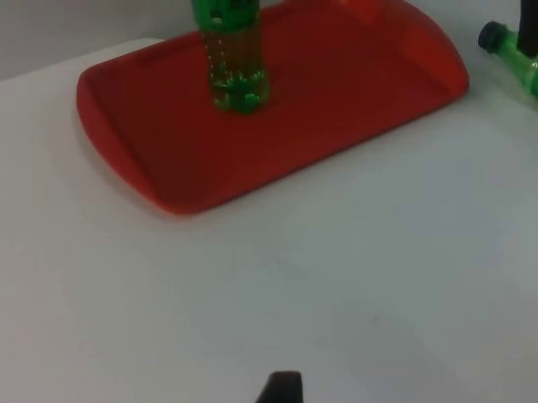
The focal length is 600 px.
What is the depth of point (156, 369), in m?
0.433
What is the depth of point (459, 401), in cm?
41.4
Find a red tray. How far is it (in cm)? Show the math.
Location: (359, 68)
Edge pixels: (101, 154), (444, 35)
Size in the image = √((444 − 101)² + (154 − 35)²) = 363 px
Actual size ≈ 37.6 cm
Distance from the camera = focal length × actual size ÷ size in the image = 600 × 37.6 ÷ 363 = 62.1 cm
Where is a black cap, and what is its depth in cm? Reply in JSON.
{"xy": [493, 33], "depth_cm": 63.5}
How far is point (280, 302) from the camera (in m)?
0.468
